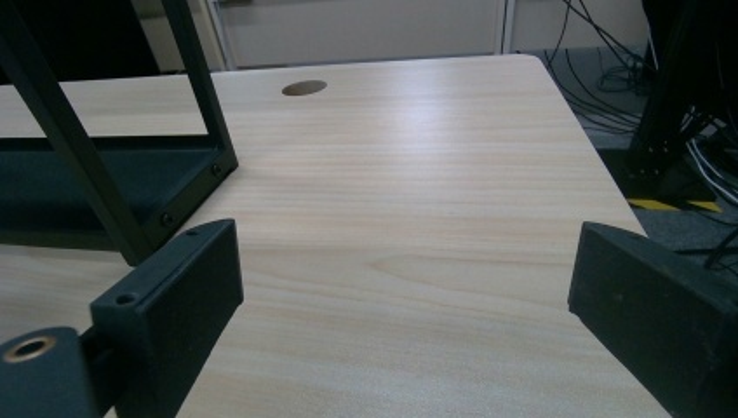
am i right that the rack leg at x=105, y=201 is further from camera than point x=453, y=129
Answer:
Nope
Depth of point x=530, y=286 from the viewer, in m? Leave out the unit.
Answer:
0.094
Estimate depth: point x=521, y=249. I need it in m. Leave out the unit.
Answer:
0.104
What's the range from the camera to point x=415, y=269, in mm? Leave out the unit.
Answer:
102
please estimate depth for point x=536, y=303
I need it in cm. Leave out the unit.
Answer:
8.9
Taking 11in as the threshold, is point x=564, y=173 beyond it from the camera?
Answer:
Nope
